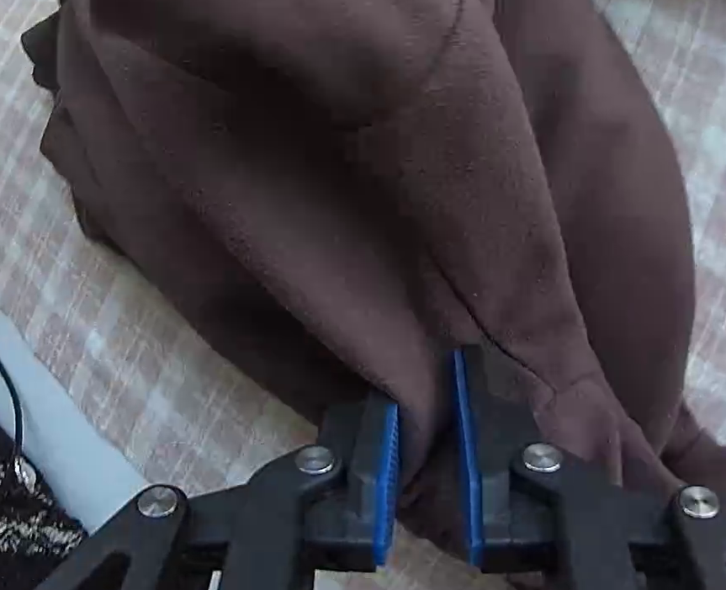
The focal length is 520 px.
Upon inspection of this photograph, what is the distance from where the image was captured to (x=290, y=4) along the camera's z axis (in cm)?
7.8

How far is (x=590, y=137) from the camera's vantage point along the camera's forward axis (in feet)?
0.439

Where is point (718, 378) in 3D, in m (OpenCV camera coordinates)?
(0.124, 0.034, 0.152)

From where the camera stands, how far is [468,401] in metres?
0.096

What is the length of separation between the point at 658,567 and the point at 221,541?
0.065m

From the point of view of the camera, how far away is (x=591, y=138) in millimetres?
134

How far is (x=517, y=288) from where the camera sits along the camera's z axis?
108 millimetres

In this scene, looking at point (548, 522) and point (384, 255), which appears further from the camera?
point (384, 255)

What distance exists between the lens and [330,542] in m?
0.072

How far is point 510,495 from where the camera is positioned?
0.077 metres

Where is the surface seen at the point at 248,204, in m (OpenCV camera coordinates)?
(-0.023, -0.017, 0.100)

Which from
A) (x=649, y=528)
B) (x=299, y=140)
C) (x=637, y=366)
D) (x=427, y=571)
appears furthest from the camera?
(x=427, y=571)

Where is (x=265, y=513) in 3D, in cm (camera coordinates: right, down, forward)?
(-1.5, 3.2, 7.1)

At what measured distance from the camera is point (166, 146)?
98 millimetres

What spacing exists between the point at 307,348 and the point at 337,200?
0.159 feet

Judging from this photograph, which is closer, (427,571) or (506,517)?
(506,517)

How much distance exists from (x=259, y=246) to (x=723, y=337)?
0.159 meters

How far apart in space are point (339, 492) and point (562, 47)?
0.142 metres

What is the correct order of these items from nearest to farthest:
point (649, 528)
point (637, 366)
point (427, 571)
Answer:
point (649, 528)
point (637, 366)
point (427, 571)

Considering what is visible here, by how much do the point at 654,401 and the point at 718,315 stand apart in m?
0.049

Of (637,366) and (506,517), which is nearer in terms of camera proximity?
(506,517)

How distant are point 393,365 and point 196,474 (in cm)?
15.5

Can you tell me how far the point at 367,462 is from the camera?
84mm
